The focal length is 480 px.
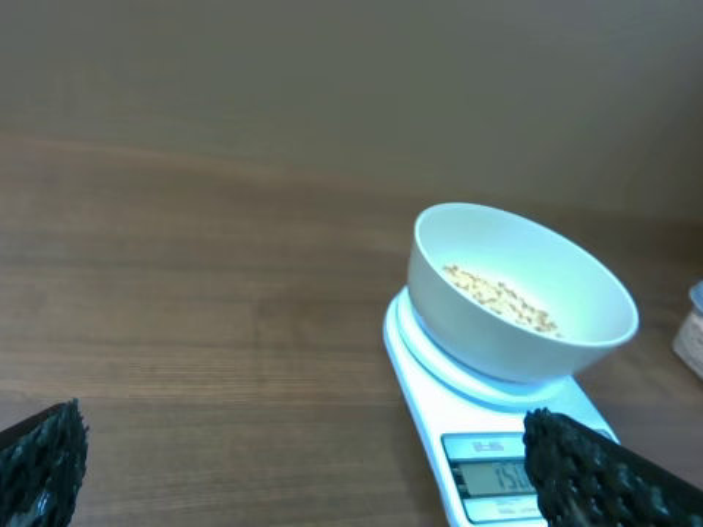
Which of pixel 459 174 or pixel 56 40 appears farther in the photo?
pixel 459 174

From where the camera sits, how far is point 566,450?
0.292 feet

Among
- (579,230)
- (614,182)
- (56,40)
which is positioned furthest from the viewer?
(614,182)

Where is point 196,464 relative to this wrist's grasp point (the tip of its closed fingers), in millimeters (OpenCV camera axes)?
(-83, 84, 176)

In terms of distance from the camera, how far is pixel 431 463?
12.05 inches

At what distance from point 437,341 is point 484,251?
0.422ft

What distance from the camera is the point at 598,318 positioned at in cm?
38.0

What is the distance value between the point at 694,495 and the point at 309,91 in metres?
0.57

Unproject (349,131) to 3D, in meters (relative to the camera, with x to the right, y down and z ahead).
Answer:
(-0.004, -0.174, 0.624)

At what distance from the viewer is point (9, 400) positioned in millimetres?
267

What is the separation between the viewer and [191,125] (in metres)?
0.57

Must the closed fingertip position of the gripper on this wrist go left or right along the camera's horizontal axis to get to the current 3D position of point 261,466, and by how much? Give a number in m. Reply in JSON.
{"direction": "left", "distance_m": 0.047}

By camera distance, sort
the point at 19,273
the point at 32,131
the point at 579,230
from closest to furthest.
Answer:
the point at 19,273, the point at 32,131, the point at 579,230

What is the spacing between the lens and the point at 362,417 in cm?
33.4

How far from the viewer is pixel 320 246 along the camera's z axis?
0.50m

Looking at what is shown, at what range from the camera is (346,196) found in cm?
60.5

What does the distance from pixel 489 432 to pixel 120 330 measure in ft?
0.88

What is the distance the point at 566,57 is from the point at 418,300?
0.47 meters

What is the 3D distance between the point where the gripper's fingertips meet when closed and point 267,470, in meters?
0.21

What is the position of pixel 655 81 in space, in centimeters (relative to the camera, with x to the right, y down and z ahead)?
(42.1, -25.3, 68.5)

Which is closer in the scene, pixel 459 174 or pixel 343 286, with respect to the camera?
pixel 343 286

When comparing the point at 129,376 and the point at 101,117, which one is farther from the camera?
the point at 101,117

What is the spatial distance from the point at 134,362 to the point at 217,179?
0.960 feet

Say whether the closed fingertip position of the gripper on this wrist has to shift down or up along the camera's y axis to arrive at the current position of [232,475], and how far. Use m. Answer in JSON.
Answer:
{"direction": "down", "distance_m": 0.090}

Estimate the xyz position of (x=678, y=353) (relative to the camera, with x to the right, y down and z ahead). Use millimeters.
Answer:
(337, 93, 511)

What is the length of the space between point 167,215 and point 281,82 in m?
0.22

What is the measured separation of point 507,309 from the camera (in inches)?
15.17
